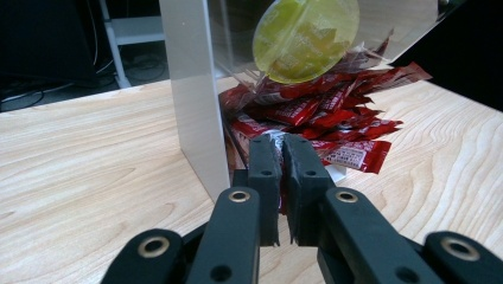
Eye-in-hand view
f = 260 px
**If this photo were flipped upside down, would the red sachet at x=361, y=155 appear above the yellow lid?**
Yes

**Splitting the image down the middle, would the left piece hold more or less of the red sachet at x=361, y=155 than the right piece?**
Less

